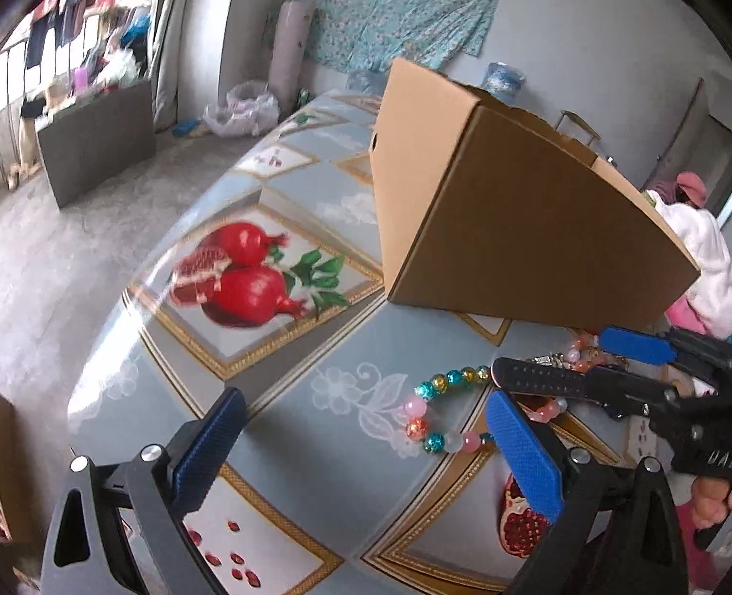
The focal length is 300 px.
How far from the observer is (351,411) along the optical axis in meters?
0.13

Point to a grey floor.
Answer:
(47, 255)

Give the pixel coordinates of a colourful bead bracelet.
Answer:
(430, 411)

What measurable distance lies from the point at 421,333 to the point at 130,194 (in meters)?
1.28

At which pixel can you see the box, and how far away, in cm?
(507, 236), 14.4 cm

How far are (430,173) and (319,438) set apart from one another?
13.0cm

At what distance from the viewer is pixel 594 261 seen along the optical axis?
15.6cm

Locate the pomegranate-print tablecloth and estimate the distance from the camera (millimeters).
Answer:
[284, 362], 137 millimeters

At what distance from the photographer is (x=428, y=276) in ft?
0.53

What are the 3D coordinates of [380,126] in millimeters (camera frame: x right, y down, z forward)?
(15, -173, 266)

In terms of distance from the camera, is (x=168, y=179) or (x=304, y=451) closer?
(x=304, y=451)

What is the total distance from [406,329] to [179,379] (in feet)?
0.41

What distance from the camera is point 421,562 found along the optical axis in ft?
0.31

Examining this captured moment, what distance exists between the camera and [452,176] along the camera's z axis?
115mm

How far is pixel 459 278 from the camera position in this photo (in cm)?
16.5

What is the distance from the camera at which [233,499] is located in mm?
94

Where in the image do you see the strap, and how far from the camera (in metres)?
(541,377), 0.152 metres

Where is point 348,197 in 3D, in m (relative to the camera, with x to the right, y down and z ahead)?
(-0.014, -0.083, 0.237)

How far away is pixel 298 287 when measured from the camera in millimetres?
167

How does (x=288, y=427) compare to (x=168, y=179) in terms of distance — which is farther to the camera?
(x=168, y=179)

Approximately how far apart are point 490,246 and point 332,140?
0.25m
